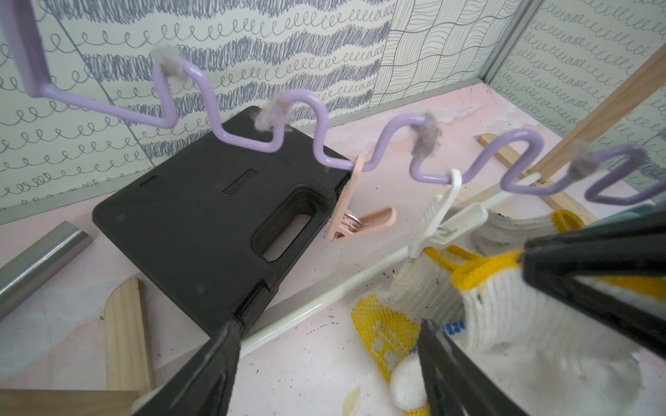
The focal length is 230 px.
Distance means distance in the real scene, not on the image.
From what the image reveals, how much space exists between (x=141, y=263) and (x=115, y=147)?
199mm

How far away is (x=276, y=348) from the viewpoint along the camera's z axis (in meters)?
0.236

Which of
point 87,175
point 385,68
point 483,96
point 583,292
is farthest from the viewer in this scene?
point 483,96

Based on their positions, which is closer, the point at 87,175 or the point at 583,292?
the point at 583,292

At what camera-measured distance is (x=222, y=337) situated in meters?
0.083

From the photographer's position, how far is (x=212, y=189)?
0.253m

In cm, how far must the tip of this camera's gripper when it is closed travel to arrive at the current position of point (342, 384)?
17.4

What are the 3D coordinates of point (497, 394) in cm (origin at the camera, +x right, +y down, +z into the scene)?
(4.4, 4.7, 6.1)

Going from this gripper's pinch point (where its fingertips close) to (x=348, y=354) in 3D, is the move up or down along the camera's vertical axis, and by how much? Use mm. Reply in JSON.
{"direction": "down", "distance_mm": 96}

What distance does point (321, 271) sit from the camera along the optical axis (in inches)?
11.17

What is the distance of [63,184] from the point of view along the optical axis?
0.313 m

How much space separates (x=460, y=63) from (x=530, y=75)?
0.587ft

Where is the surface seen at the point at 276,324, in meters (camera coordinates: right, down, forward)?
(-0.050, 0.111, 0.226)

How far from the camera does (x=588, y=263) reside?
0.090 meters

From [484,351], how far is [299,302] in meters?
0.186

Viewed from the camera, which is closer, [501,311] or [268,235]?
[501,311]

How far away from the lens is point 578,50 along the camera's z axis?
0.492 metres

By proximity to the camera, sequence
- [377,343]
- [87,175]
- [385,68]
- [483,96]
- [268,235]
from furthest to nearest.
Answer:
[483,96]
[385,68]
[87,175]
[268,235]
[377,343]

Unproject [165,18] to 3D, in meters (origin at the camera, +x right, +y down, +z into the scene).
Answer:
(-0.173, -0.184, 0.248)

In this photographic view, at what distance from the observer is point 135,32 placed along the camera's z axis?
0.244 m

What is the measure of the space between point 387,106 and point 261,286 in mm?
451

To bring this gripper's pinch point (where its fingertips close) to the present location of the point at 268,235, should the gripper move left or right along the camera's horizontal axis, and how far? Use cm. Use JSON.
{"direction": "left", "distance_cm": 6.7}

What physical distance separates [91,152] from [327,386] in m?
0.388

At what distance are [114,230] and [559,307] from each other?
0.324 metres

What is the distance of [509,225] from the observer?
0.227 m

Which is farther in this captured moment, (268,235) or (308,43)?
(308,43)

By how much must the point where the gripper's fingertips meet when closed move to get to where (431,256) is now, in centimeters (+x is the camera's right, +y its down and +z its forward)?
(7.3, -1.5, 7.0)
